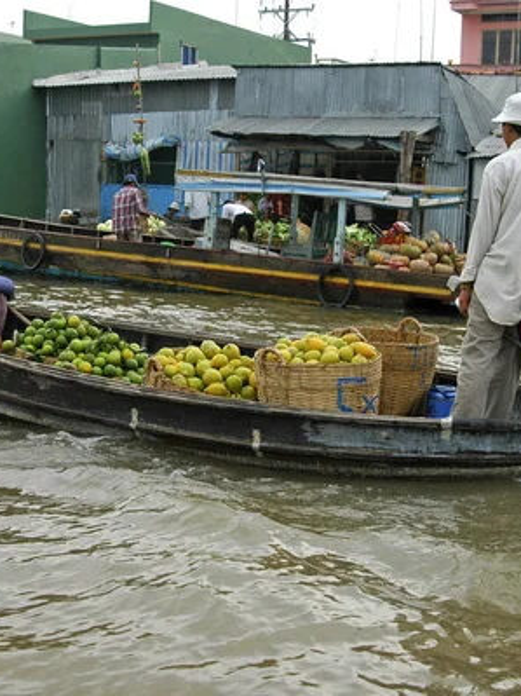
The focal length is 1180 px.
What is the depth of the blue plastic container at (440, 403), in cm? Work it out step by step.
Endpoints: (440, 384), (440, 418)
Physical span ≈ 22.1 cm
Apparent span = 418 - 384 = 34 px
Depth = focal length × physical span / apparent span = 1180 × 22.1 / 34 = 767.0 cm
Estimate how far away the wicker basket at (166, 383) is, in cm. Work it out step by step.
Endpoints: (148, 359), (190, 393)
Physical span ≈ 35.1 cm
Apparent span = √((190 - 148)² + (393 - 359)²) = 54 px
Depth = focal length × physical span / apparent span = 1180 × 35.1 / 54 = 767.0 cm
